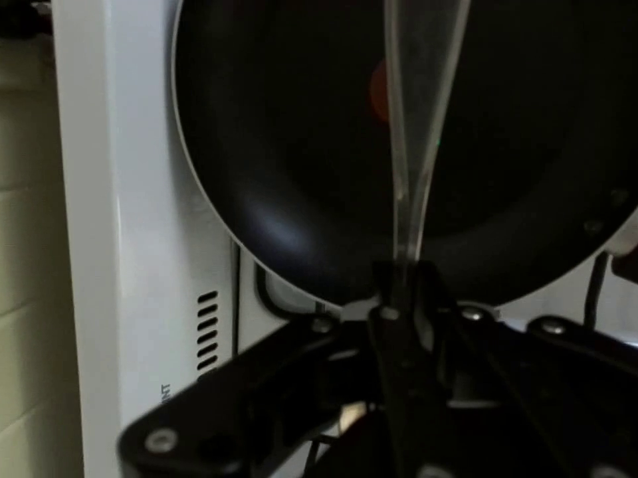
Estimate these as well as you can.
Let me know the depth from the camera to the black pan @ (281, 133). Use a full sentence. The camera is separated from the black pan @ (281, 133) by 31.2 centimetres.
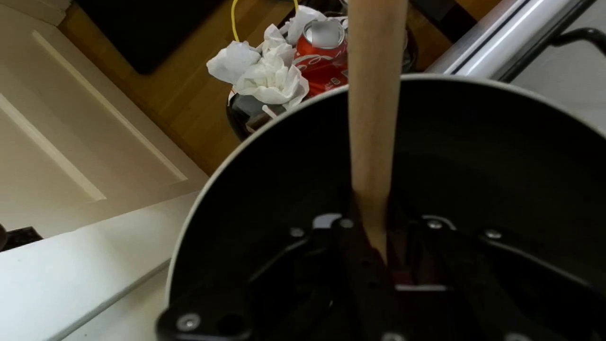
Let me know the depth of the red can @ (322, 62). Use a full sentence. The camera is separated from the red can @ (322, 62) by 45.1 centimetres.
